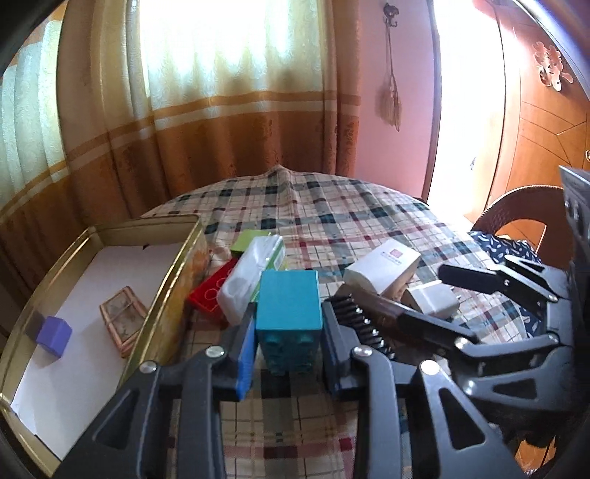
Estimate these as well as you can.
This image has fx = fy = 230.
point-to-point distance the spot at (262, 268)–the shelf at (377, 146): no shelf in this image
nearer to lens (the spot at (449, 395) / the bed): not in frame
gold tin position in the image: (173, 284)
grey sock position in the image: no grey sock in this image
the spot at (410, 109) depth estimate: 706 mm
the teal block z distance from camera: 103 mm
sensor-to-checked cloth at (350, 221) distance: 304 mm
